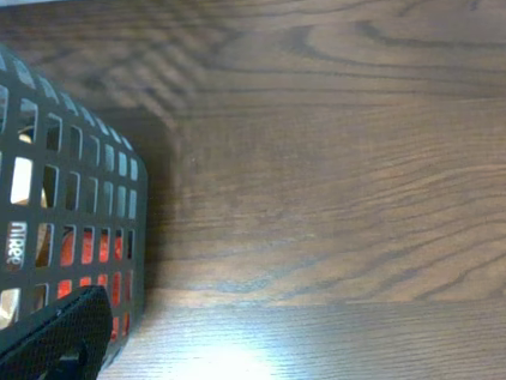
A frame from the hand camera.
What depth would a depth sensor at the camera report for the basket at column 38, row 173? Roughly is fine.
23 cm.

Is the basket at column 38, row 173 left or right of the gripper, and by how much? Roughly is fine.
Left: 16 cm.

